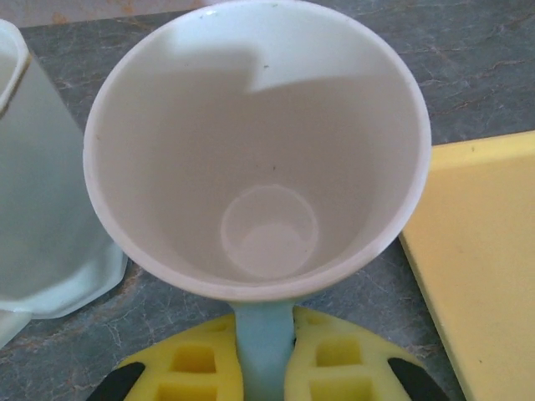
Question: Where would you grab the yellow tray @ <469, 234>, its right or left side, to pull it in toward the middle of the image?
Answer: left

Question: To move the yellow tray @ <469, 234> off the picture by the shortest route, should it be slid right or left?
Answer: right

